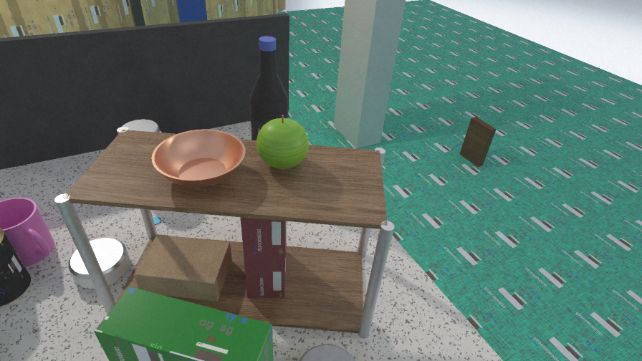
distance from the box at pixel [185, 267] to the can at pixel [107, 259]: 135 millimetres.
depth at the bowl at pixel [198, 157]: 541 millimetres.
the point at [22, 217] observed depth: 693 millimetres.
